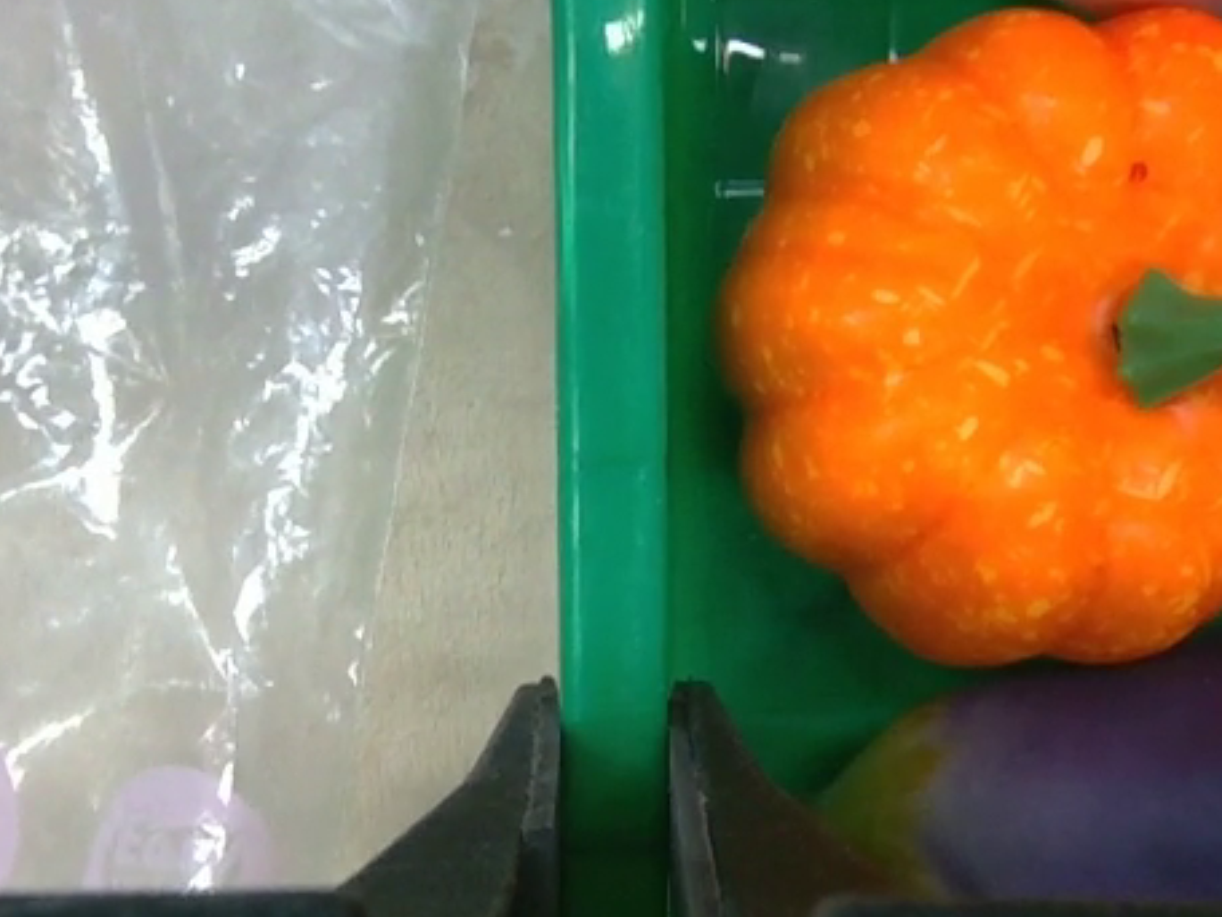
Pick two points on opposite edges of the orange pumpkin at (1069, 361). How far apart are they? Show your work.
True size ~ 7.4 cm
Edge pixels: (1054, 15), (1082, 661)
Size in pixels = sqrt((1082 - 1054)**2 + (661 - 15)**2) = 647 px
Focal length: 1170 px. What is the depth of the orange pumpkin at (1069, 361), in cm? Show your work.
Depth = focal length * true size / size in pixels = 1170 * 7.4 / 647 = 13.4 cm
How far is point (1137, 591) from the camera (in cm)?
12.9
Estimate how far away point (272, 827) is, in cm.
19.3
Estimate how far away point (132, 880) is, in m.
0.19
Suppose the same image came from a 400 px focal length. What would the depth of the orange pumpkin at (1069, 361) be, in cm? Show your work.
Depth = focal length * true size / size in pixels = 400 * 7.4 / 647 = 4.6 cm
